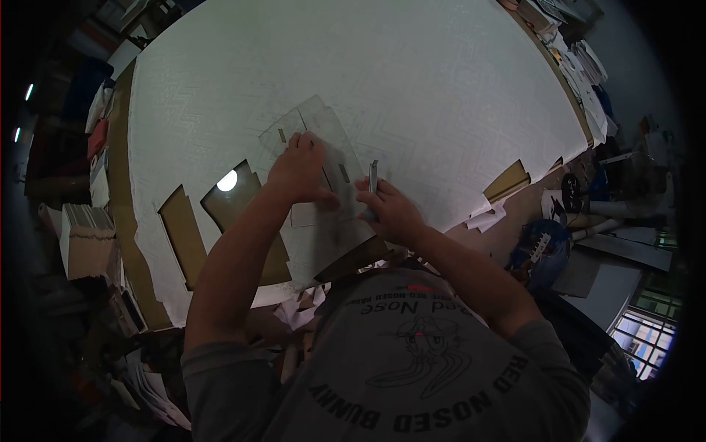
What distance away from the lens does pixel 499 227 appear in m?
1.294

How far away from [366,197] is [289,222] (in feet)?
0.560

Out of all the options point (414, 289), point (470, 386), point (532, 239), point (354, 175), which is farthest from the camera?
point (532, 239)

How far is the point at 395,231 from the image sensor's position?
381 millimetres

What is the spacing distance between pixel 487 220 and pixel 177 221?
5.071 feet

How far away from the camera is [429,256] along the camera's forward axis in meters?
0.370

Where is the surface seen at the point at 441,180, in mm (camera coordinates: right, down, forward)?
(192, -73, 441)

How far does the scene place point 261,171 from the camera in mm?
457

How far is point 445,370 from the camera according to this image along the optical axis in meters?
0.186

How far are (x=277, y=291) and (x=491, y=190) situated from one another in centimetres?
52.7

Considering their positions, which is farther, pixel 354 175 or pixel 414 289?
pixel 354 175

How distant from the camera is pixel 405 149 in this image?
0.446 meters

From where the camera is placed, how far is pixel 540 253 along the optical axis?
3.717ft

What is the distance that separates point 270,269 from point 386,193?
0.282 metres

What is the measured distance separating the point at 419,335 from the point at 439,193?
0.961 feet

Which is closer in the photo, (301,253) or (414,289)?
(414,289)

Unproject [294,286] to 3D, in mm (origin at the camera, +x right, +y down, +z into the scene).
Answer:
(-117, 150, 454)

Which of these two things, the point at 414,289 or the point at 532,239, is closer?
the point at 414,289

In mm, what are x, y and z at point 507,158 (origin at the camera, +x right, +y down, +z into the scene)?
(385, -140, 440)

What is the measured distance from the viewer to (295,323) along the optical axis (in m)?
1.332

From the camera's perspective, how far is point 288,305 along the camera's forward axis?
4.405 ft

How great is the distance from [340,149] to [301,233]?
0.618 feet

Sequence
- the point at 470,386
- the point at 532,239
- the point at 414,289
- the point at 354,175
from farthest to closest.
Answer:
the point at 532,239 > the point at 354,175 > the point at 414,289 > the point at 470,386
